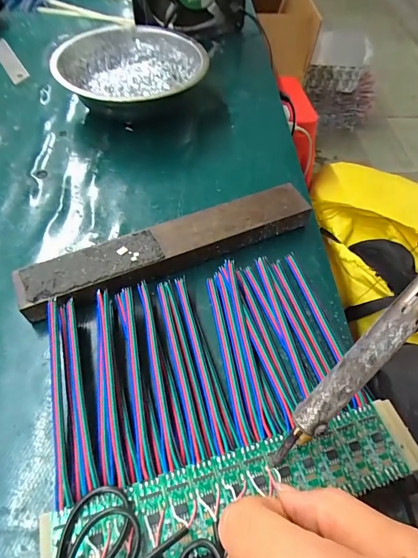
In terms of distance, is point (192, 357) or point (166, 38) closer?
point (192, 357)

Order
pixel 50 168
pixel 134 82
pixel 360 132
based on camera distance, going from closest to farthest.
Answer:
1. pixel 50 168
2. pixel 134 82
3. pixel 360 132

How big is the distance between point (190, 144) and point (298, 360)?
223 mm

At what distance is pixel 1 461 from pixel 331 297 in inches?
7.73

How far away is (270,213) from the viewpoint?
0.236m

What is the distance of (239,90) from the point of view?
0.358 meters

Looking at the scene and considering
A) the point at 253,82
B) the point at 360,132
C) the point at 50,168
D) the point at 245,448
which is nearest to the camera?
the point at 245,448

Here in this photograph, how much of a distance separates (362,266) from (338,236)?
14.5 cm

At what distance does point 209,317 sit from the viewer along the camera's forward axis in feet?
0.701

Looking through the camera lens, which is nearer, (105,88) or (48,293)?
(48,293)

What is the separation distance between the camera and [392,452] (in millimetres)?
169

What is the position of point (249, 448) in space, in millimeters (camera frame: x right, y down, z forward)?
(19, 80, 170)

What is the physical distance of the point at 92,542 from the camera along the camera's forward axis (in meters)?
0.148

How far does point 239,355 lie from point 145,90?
0.821 feet

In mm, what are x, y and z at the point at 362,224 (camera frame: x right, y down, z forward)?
(410, -146, 966)

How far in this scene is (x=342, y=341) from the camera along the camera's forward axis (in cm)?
20.6

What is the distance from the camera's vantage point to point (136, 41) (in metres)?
0.354

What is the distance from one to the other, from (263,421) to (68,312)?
0.388ft

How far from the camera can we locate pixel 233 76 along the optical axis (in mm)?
380

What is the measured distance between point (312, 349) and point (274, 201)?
0.101m

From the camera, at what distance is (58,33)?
442mm

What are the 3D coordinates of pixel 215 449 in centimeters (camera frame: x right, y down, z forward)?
(0.3, 8.1, 17.1)

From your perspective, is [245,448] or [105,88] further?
[105,88]
